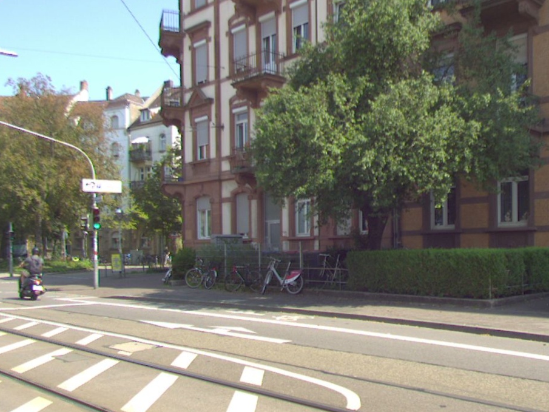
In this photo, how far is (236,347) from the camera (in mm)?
9707

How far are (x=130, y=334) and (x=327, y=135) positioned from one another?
648 centimetres

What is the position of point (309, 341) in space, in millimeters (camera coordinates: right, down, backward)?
(583, 2201, -9997)

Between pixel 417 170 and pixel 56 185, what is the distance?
34.4 metres

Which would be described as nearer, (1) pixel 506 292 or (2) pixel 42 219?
(1) pixel 506 292

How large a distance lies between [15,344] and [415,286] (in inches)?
328

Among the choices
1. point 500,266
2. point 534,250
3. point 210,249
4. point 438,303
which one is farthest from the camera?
point 210,249

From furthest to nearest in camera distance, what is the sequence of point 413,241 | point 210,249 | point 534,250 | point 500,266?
point 210,249, point 413,241, point 534,250, point 500,266

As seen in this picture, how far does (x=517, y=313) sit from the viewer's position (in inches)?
467

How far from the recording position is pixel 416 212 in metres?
20.1

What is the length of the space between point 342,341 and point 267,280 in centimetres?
854

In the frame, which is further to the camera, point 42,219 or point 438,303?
point 42,219

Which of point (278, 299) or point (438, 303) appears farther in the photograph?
point (278, 299)

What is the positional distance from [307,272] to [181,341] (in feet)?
25.8

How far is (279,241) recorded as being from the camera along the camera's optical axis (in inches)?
1007

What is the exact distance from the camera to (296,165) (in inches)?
565

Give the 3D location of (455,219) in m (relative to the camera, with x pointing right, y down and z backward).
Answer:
(7.00, 0.50, -22.69)

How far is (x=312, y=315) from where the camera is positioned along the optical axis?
1337 centimetres

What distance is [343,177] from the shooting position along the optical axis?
14.2 meters

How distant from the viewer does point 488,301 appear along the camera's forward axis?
12.4 m

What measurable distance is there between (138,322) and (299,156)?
17.3 ft

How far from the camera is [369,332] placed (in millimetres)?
10940

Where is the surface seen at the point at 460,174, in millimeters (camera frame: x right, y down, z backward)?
(4707, -781, -14896)
